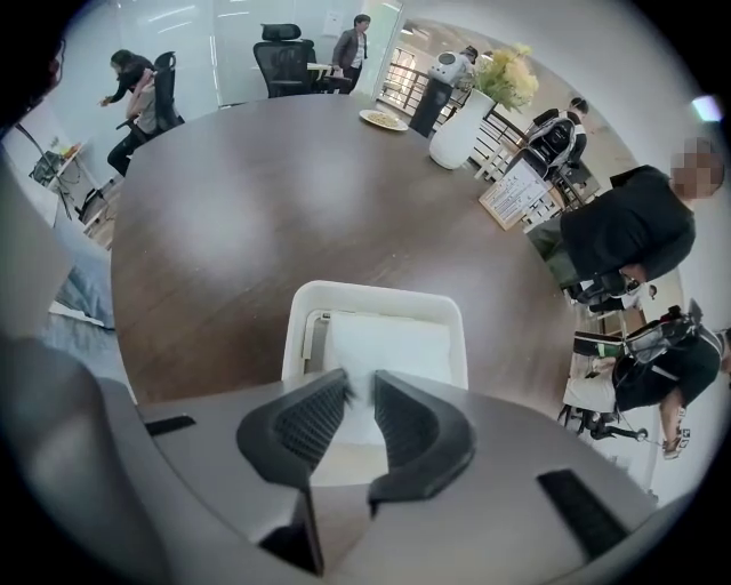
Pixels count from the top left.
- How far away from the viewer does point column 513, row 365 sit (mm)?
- ~210 millimetres
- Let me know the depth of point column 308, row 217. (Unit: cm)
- ~21.0 centimetres
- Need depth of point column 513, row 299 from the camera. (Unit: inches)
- ~10.3 inches
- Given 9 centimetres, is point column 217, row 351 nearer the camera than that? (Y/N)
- N
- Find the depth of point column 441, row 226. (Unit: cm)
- ~27.1 centimetres
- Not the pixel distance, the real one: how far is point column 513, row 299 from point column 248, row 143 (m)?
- ~0.593 metres
